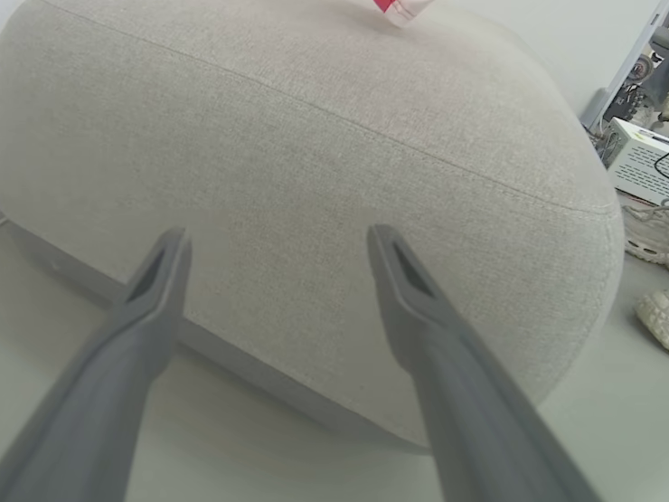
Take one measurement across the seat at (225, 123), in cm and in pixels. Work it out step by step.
Actual size ≈ 51.5 cm
Edge pixels: (17, 9), (600, 329)
Apparent size = √((600 - 17)² + (329 - 9)²) = 665 px
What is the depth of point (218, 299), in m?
0.364
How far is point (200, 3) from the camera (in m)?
0.380
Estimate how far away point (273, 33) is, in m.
0.353
